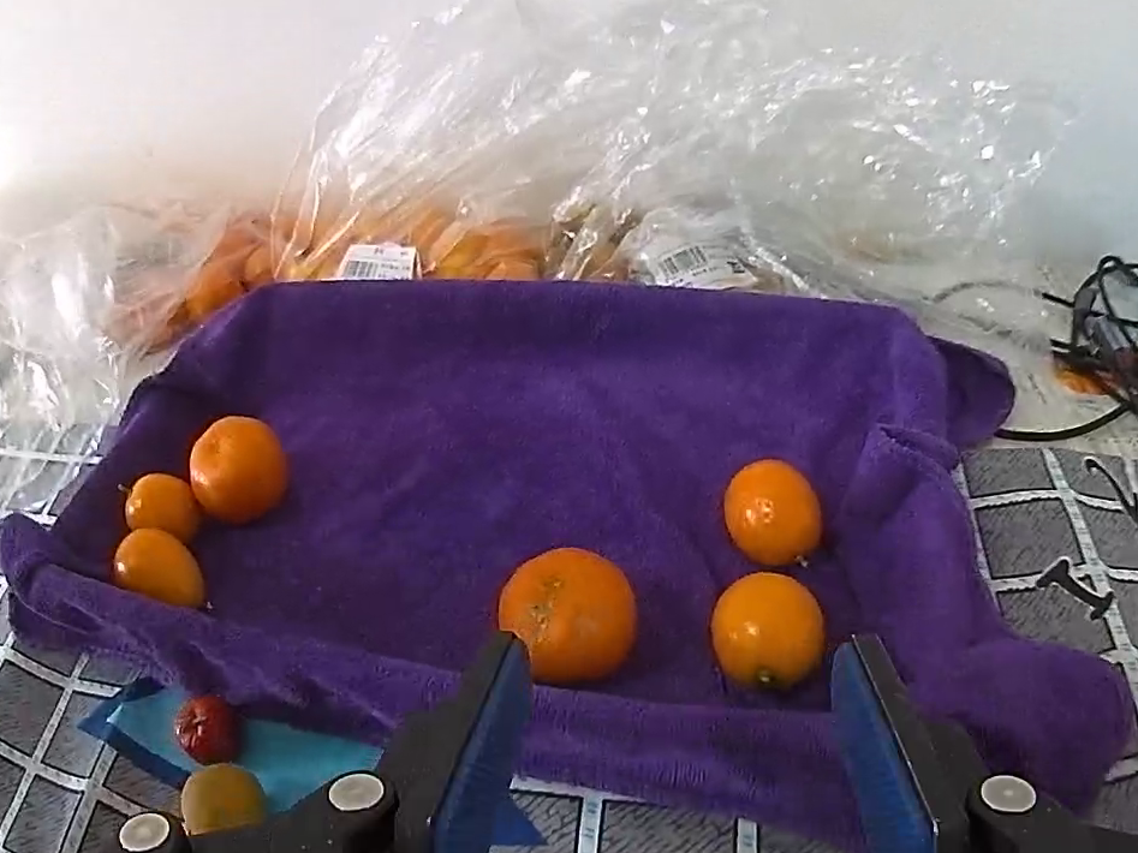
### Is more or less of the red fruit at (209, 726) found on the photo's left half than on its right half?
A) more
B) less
A)

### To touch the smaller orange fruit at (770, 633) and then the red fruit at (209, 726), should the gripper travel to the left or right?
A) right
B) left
B)

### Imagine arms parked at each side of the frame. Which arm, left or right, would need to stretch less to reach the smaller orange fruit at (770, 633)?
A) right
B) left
A)

